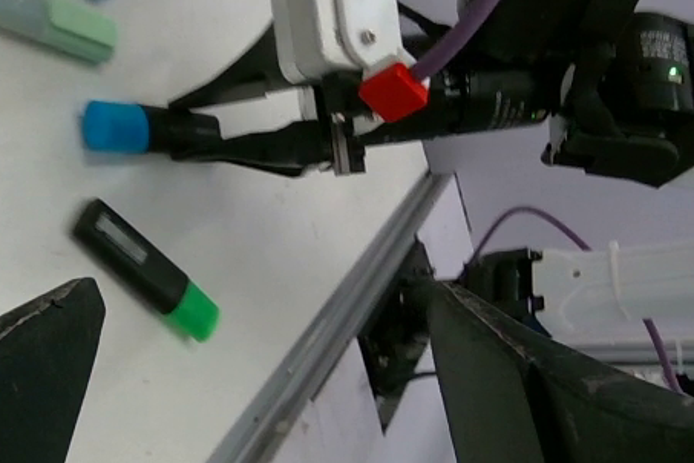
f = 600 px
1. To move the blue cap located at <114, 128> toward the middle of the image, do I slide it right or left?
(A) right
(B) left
(A)
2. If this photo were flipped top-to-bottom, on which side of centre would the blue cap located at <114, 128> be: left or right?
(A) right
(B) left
(B)
